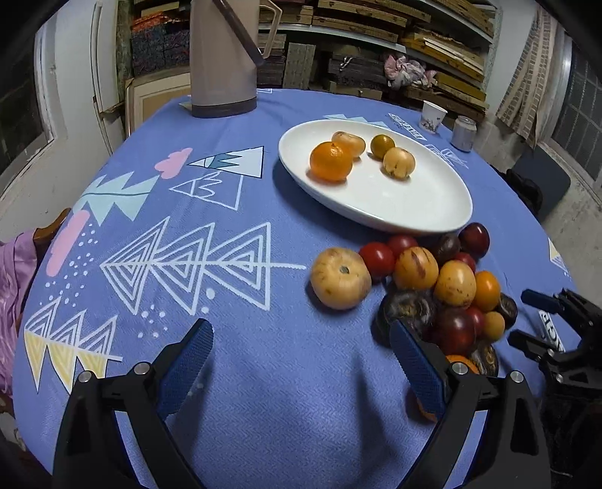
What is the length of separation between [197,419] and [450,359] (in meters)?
0.166

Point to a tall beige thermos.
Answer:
[222,56]

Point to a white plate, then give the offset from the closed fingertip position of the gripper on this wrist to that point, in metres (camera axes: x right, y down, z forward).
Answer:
(414, 196), offset (0.144, -0.112, 0.134)

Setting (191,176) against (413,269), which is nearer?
(413,269)

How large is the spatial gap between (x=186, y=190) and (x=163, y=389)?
9.10 inches

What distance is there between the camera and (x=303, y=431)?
0.360 feet

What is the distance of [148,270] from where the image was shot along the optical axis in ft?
0.544

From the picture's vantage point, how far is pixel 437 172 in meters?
0.296

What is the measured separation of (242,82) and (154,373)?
0.516m

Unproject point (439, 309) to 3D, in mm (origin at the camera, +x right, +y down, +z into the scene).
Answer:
(100, 39, 145)

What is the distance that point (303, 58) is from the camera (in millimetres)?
1018

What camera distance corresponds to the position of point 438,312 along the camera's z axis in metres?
0.143

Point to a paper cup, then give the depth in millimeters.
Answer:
[433, 117], 468 millimeters

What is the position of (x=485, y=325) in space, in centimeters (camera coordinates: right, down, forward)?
(15.8, 5.9, 14.7)

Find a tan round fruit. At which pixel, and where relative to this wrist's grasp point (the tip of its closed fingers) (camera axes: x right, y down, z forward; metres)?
(341, 277), offset (0.026, -0.021, 0.021)

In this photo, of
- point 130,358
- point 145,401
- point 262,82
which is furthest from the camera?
point 262,82

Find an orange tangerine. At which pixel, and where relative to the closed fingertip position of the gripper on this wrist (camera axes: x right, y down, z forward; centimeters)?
[331, 161], offset (3.1, -13.4, 9.6)

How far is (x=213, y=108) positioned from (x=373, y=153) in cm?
34.5

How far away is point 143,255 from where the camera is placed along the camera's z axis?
6.87 inches

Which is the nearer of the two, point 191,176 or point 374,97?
point 191,176

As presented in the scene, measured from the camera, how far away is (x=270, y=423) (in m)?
0.111

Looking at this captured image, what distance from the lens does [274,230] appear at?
0.687 feet

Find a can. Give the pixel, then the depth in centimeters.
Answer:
(464, 134), 43.4 centimeters
